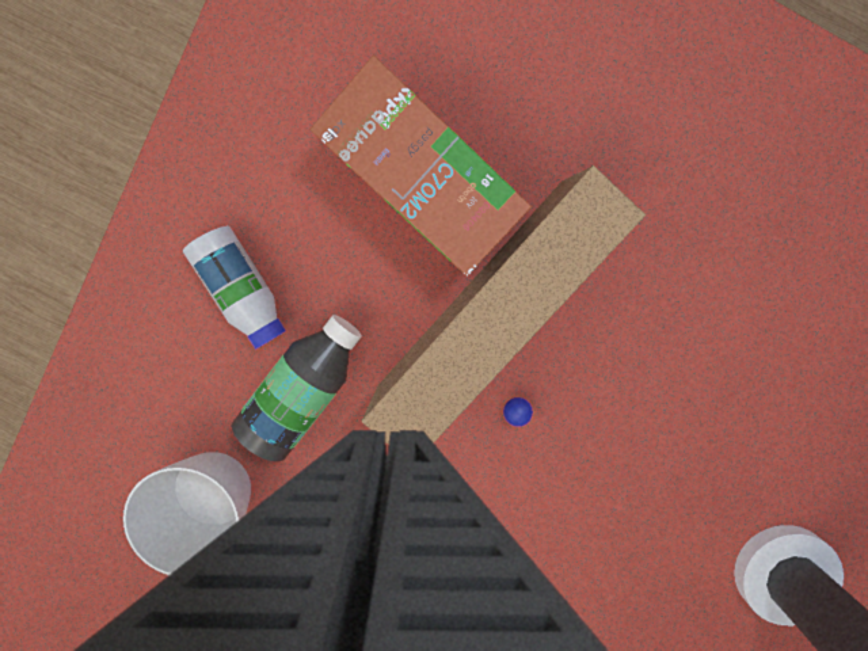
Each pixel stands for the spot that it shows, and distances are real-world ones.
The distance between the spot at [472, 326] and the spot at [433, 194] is 9.6cm.
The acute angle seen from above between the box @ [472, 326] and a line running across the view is 48°.
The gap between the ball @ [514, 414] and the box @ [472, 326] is 4.5cm.
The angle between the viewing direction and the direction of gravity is 8°.
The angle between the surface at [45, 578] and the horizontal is 0°.
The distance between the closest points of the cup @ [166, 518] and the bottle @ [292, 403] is 3.3cm.
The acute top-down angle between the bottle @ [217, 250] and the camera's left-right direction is 59°.
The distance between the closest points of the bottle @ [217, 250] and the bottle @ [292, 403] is 1.1cm.
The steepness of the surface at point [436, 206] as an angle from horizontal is 0°.
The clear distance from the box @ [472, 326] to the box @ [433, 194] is 1.1cm.
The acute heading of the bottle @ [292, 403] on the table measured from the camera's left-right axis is 52°.
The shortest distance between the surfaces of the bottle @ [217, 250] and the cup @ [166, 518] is 10.5cm.
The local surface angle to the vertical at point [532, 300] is 90°.
